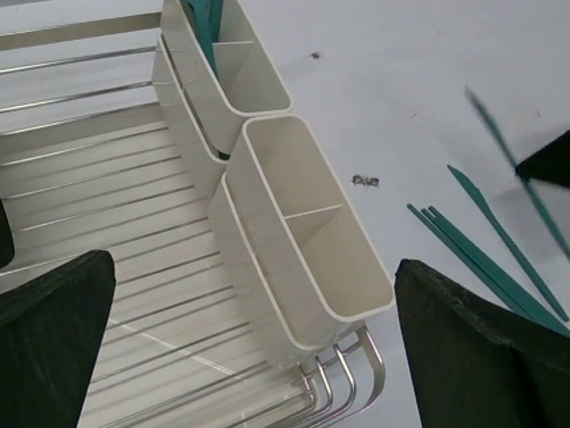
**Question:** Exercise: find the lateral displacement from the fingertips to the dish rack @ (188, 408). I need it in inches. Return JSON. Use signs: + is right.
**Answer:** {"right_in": -2.1}

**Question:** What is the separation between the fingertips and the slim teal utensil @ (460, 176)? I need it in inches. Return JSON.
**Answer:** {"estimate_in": 17.7}

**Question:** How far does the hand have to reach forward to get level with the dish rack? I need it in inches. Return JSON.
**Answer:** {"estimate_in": 1.6}

